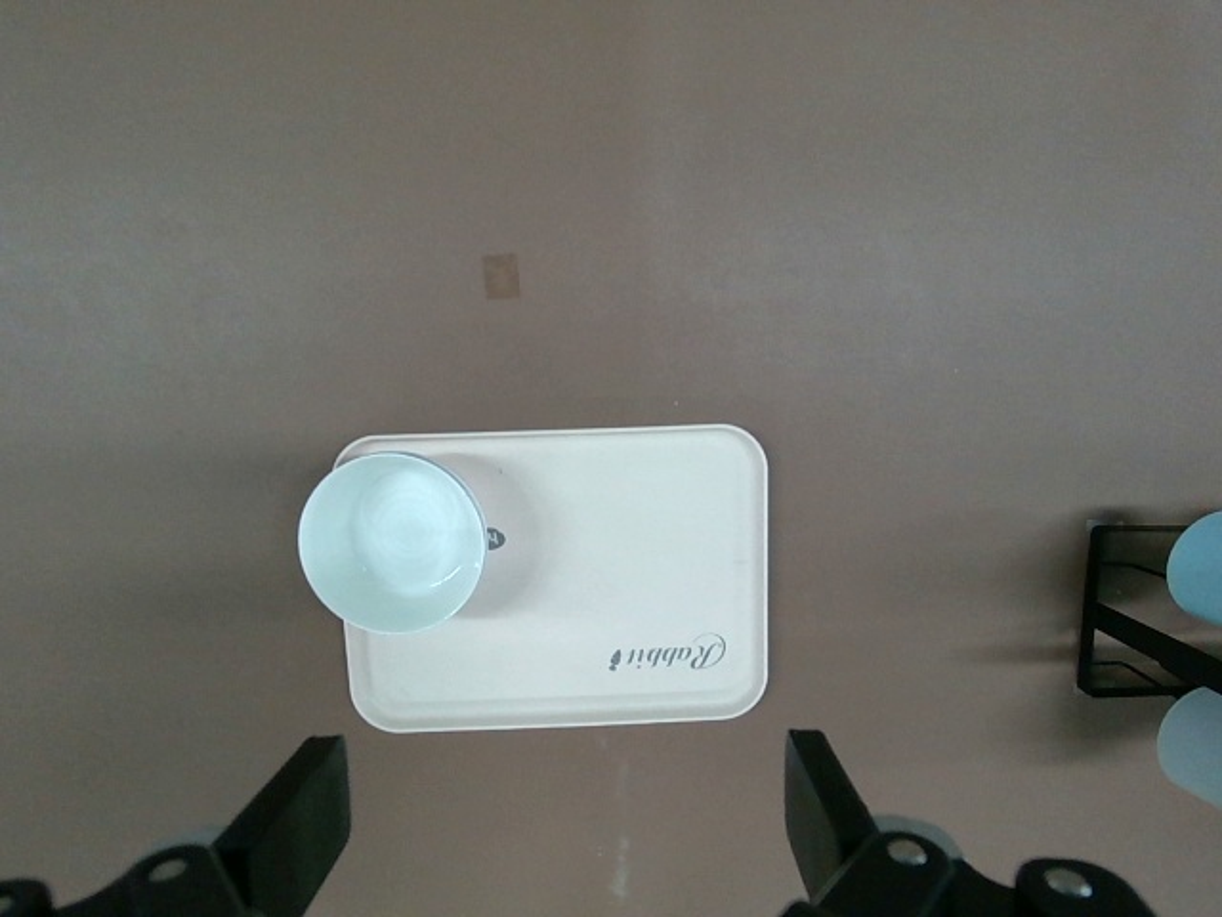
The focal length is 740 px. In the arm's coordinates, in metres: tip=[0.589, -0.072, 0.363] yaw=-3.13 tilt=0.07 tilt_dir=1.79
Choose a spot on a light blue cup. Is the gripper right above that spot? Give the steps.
Light blue cup: at (392, 533)
Spot straight below the gripper: (595, 471)
Offset right in the picture: about -0.142 m
Offset up in the picture: about -0.038 m
Picture right, in the arm's axes = (cos(yaw), sin(yaw)) = (cos(-3.13), sin(-3.13)) = (-1.000, -0.012)
Picture up, in the arm's axes = (-sin(yaw), cos(yaw)) = (0.012, -1.000)
Move = offset right * picture right + offset up * picture up = -0.142 * (-1.000, -0.012) + (-0.038) * (0.012, -1.000) = (0.142, 0.040) m
Goal = tip + move = (0.589, -0.072) + (0.142, 0.040) = (0.731, -0.032) m
Distance to move = sqrt(0.142^2 + 0.040^2) = 0.148 m
Lined up (within 0.02 m)? 0.148 >= 0.02, so no
